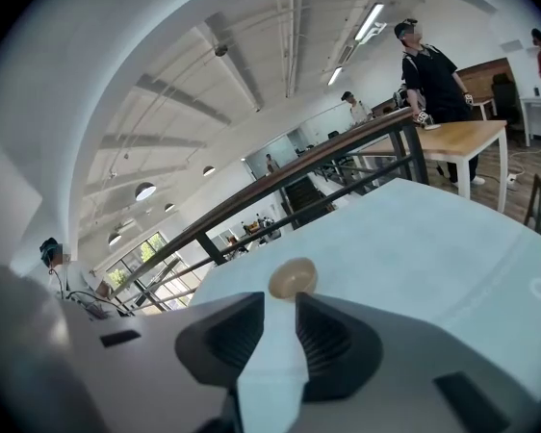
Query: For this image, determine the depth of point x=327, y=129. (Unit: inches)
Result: 190.9 inches
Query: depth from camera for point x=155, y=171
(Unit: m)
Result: 4.467 meters
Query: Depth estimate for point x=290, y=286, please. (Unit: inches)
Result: 12.0 inches
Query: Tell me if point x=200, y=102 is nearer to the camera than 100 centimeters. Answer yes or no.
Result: no
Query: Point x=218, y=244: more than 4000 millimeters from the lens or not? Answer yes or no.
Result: yes
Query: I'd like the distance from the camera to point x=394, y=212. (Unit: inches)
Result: 13.0 inches
